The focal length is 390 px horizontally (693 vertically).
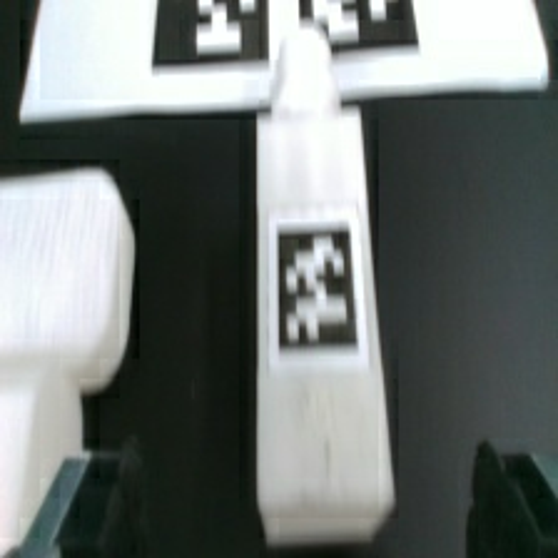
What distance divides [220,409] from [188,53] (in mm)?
86

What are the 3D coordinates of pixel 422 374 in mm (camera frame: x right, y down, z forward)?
(44, 18, 126)

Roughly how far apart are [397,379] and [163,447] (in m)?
0.074

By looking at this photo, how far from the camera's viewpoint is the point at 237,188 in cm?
14.5

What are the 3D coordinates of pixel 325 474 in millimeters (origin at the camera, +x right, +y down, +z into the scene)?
(9, 25, 89)

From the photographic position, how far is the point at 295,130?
114 mm

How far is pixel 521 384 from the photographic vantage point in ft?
0.407

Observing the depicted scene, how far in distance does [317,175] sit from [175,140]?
0.218 ft

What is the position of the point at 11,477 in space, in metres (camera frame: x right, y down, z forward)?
(-0.063, 0.027, 0.091)

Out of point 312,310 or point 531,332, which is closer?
point 312,310

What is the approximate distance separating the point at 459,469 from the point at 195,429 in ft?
0.264

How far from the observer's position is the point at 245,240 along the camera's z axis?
139mm

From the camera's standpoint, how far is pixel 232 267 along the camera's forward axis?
0.448ft

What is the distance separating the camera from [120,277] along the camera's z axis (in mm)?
118

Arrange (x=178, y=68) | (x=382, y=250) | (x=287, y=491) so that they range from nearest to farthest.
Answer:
(x=287, y=491), (x=382, y=250), (x=178, y=68)

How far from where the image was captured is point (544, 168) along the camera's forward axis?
0.144 m

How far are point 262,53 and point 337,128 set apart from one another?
59 mm

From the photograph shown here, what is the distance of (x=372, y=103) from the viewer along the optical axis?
153 mm

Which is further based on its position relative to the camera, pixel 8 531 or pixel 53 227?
pixel 53 227

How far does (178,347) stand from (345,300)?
0.195 ft

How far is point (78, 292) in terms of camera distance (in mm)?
113

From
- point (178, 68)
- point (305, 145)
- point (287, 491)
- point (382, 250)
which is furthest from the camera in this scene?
point (178, 68)

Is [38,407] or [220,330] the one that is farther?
[220,330]
